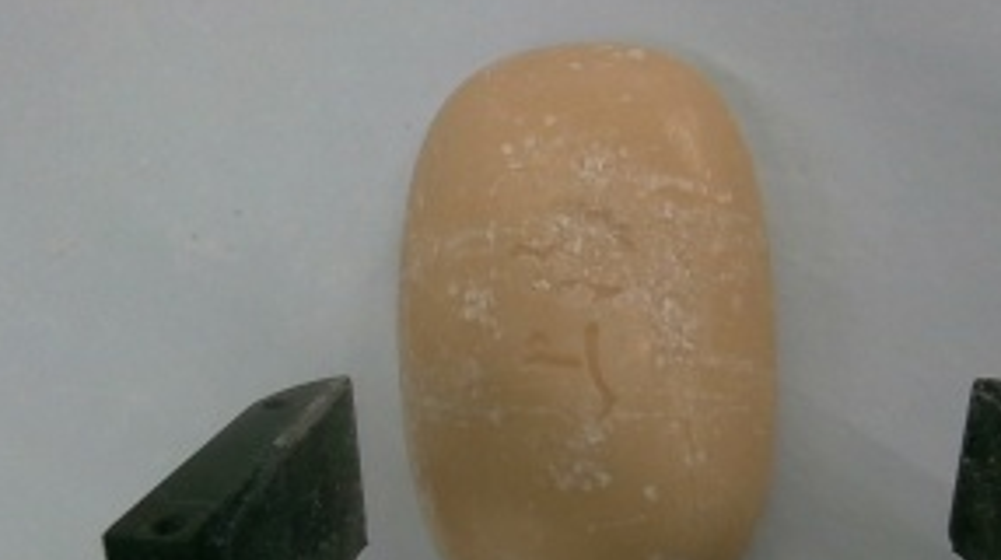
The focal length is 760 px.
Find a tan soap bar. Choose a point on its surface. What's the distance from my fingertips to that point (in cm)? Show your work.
Where the fingertips would meet: at (657, 421), depth ~ 11.2 cm
Tan soap bar: at (586, 330), depth ~ 10.7 cm
Forward = object depth - fingertip depth = 10.7 - 11.2 = -0.5 cm
Right of the fingertips ~ -1.0 cm
Down from the fingertips ~ -1.3 cm
Total distance = sqrt(forward**2 + right**2 + down**2) = sqrt((-0.5)**2 + (-1.0)**2 + (-1.3)**2) = 1.7 cm
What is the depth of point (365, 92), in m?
0.140
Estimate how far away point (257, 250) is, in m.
0.141
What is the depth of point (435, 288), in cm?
11.2
